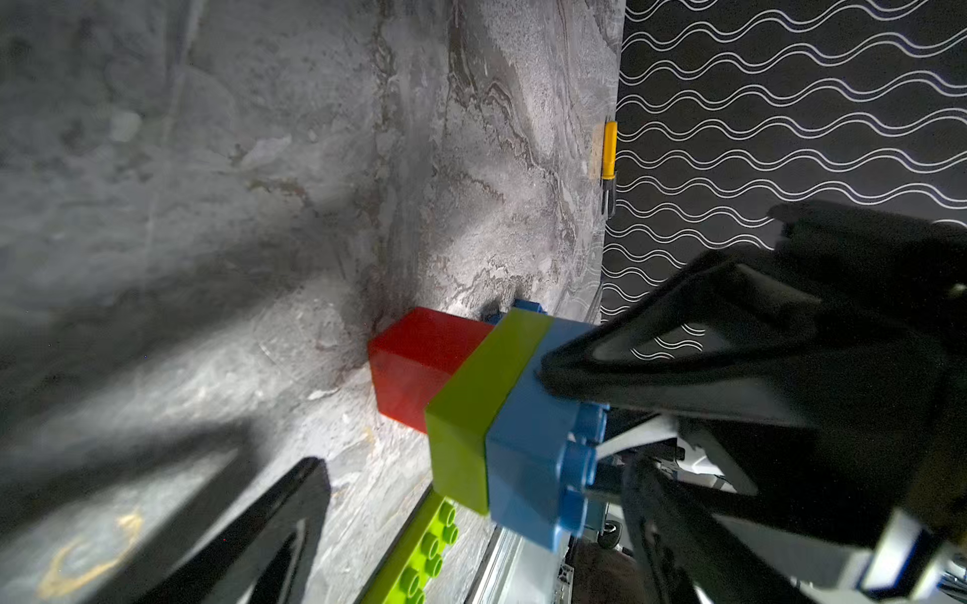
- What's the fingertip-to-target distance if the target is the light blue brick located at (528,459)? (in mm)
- 17 millimetres
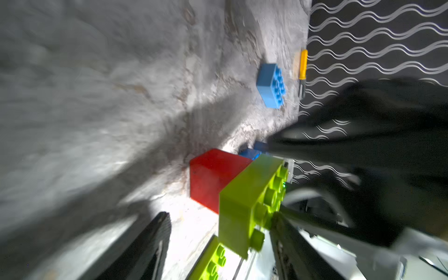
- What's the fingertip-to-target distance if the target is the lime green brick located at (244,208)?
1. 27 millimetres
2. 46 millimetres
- 1
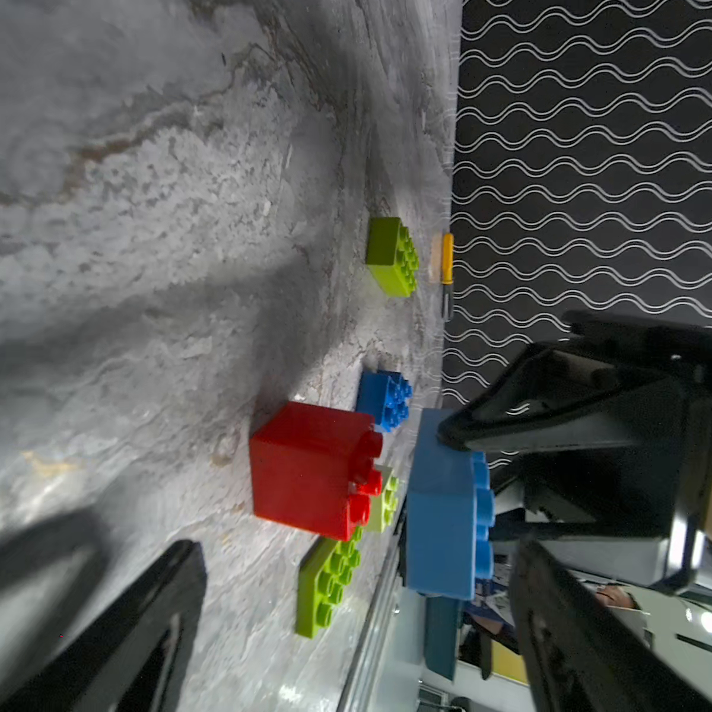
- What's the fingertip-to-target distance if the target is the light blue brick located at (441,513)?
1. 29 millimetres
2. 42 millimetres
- 2
